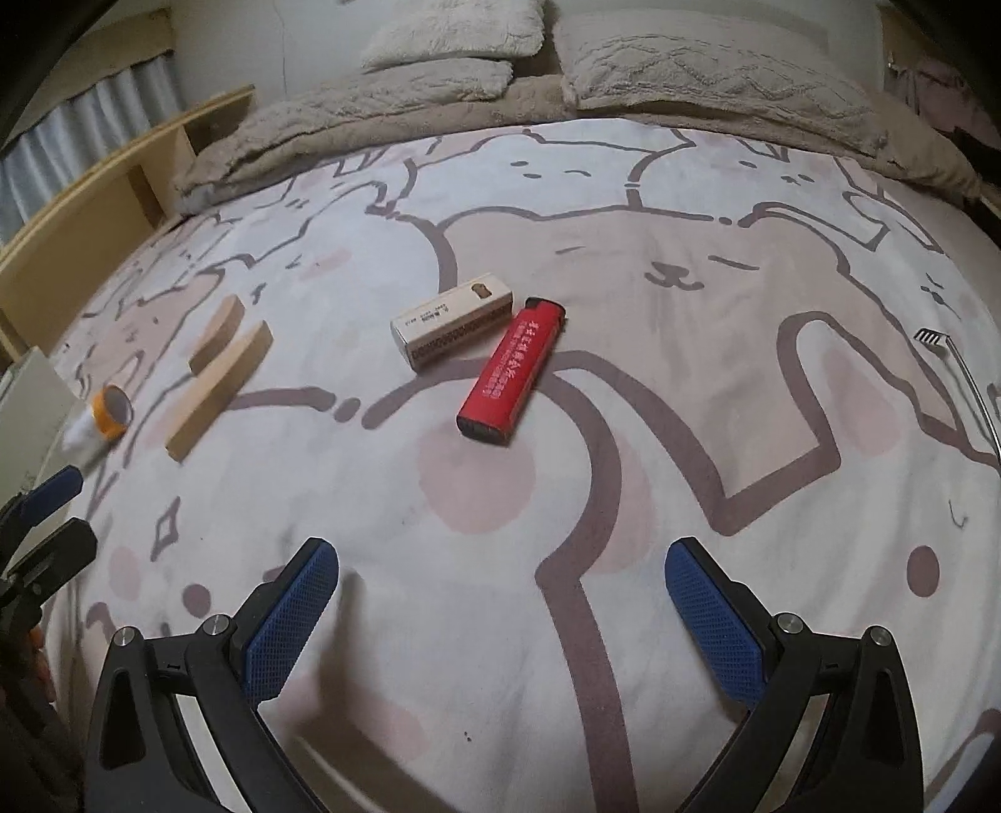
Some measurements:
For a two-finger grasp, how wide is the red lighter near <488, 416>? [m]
0.020 m

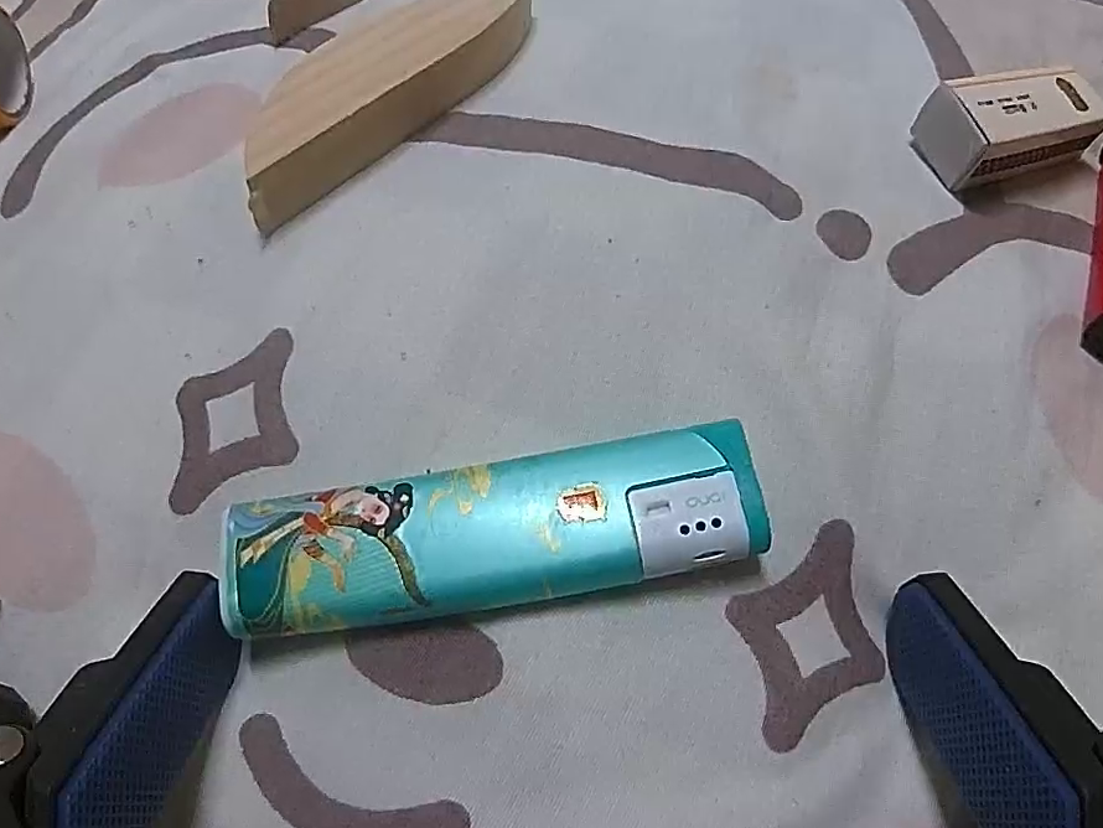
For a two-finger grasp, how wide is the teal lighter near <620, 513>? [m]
0.020 m

